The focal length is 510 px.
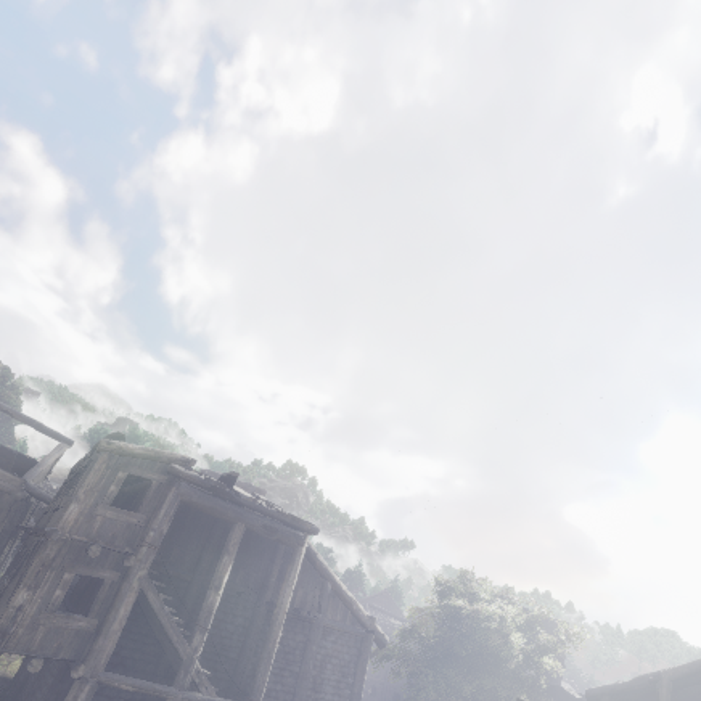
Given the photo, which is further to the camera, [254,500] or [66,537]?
[254,500]

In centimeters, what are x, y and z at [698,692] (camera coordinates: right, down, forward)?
(1760, 1740, 2266)

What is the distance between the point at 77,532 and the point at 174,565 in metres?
3.79

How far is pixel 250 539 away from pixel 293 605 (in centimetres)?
299

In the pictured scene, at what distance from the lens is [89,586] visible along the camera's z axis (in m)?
17.3

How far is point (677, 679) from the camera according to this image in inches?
795

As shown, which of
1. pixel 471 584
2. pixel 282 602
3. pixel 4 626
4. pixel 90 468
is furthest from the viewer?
pixel 471 584

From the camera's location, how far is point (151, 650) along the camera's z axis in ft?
50.9

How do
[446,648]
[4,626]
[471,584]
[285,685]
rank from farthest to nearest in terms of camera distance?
[471,584] > [446,648] > [285,685] > [4,626]

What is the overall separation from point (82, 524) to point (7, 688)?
10299 mm

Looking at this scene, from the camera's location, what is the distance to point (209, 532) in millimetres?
17477

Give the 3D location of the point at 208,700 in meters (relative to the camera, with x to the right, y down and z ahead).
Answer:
(-3.96, 9.96, 13.87)

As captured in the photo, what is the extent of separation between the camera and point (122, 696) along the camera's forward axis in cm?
1475

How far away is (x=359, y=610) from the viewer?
759 inches

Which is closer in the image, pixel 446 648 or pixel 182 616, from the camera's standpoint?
pixel 182 616

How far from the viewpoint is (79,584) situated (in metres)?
19.1

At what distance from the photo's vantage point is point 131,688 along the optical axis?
13.1 meters

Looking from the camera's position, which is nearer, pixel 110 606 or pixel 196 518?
pixel 110 606

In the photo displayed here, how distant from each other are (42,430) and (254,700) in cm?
2159

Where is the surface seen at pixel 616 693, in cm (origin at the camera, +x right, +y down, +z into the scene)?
(1225, 1592, 2096)

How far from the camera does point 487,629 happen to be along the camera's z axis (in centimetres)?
2675

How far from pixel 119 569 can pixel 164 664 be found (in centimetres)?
395

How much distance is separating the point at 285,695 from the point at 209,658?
312cm
